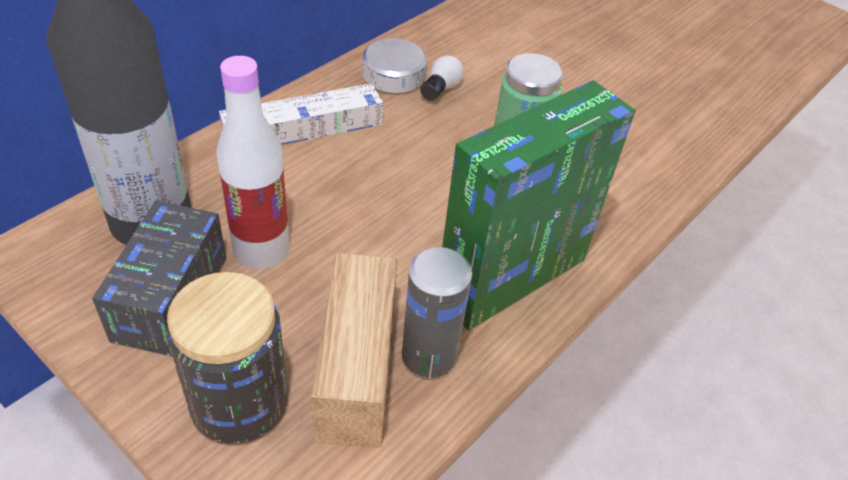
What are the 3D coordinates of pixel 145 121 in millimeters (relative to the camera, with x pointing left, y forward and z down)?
(254, 706, -108)

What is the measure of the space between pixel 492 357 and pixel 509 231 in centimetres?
13.8

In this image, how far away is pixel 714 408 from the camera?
1561mm

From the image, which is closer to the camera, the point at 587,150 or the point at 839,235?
the point at 587,150

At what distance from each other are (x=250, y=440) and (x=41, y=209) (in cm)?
79.3

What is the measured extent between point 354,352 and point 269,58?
3.137 feet

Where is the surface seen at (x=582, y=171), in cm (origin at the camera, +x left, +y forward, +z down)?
(-14.4, 70.4, -6.2)

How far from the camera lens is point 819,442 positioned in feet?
5.006

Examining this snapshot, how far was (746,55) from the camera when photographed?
3.758 feet

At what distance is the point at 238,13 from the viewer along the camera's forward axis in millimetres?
1350

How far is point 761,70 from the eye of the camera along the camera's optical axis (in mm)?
1121

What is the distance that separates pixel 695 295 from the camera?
175.9cm

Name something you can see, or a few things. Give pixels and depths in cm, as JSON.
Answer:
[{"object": "can", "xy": [394, 65], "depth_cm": 100.6}, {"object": "bulb", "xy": [442, 77], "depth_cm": 100.1}]

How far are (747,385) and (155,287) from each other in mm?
1315

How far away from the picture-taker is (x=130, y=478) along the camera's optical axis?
1.377 metres

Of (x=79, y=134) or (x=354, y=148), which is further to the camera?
(x=354, y=148)

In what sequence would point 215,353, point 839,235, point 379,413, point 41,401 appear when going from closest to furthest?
1. point 215,353
2. point 379,413
3. point 41,401
4. point 839,235

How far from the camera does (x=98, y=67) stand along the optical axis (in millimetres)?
647
